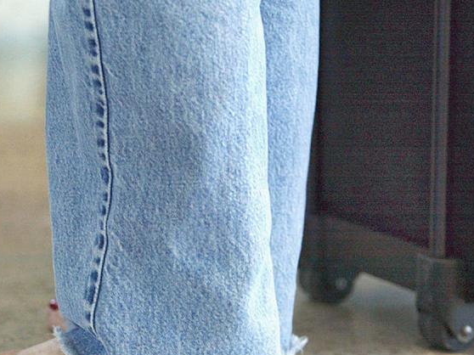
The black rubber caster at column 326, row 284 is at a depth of 136 centimeters.
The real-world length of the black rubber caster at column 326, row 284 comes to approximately 5 centimeters.
